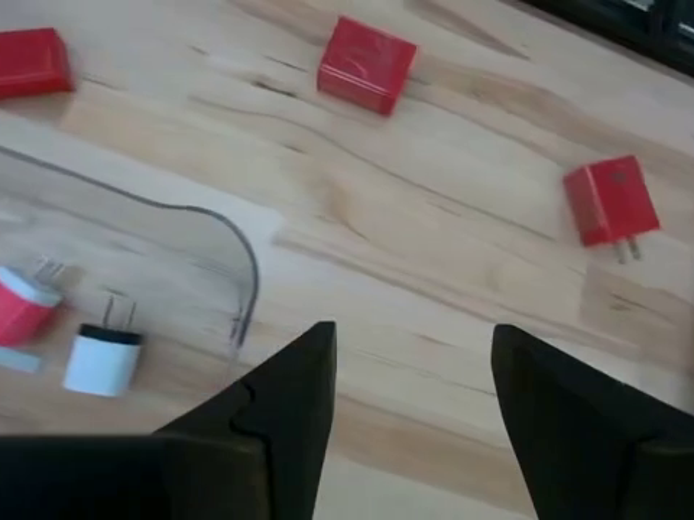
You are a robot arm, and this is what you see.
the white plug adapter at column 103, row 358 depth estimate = 0.26 m
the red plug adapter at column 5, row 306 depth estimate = 0.25 m
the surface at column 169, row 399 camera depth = 0.28 m
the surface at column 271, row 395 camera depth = 0.07 m
